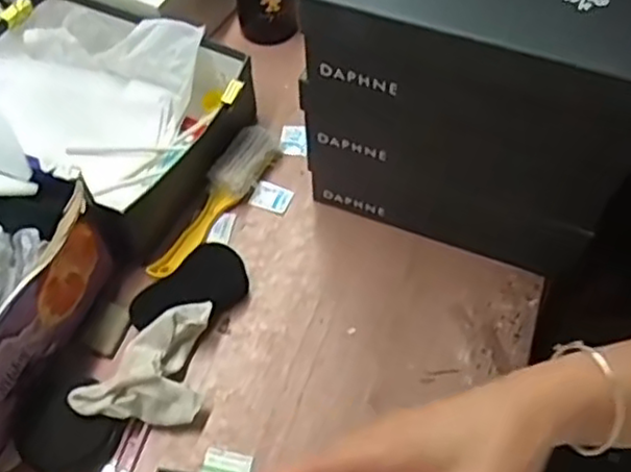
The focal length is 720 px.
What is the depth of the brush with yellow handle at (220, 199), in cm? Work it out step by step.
Opposite edges: (269, 132), (154, 280)
Real span ≈ 20.9 cm
Span in pixels = √((269 − 154)² + (280 − 132)²) = 187 px
Depth = focal length × real span / span in pixels = 720 × 20.9 / 187 = 80.5 cm
